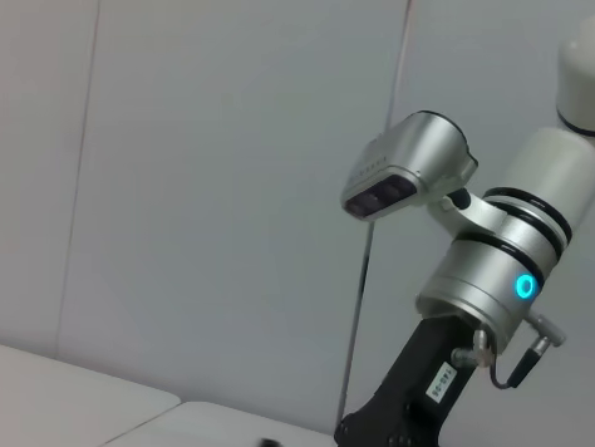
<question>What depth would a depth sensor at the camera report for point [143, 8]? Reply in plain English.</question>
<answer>The camera is separated from point [143, 8] by 90.2 centimetres.</answer>
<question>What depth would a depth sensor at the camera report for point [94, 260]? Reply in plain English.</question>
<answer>The camera is separated from point [94, 260] by 93.3 centimetres.</answer>
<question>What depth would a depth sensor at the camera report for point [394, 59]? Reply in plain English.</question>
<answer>The camera is separated from point [394, 59] by 82.4 centimetres.</answer>
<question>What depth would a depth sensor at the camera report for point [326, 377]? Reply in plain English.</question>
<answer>The camera is separated from point [326, 377] by 85.5 centimetres.</answer>
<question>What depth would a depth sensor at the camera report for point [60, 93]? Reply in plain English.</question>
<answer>The camera is separated from point [60, 93] by 93.6 centimetres.</answer>
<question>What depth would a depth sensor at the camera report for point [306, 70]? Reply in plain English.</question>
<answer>The camera is separated from point [306, 70] by 85.1 centimetres.</answer>
